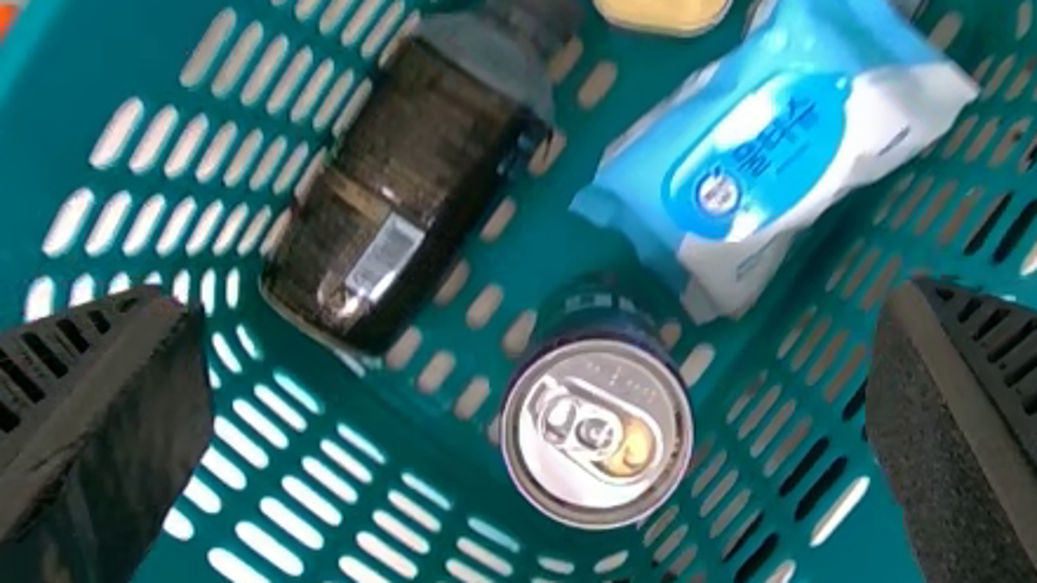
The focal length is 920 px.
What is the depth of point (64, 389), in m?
0.092
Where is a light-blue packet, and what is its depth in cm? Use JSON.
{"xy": [833, 90], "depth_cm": 33.3}
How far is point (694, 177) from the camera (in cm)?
35.1
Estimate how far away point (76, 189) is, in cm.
25.0
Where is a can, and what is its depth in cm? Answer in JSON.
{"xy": [593, 424], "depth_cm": 25.6}
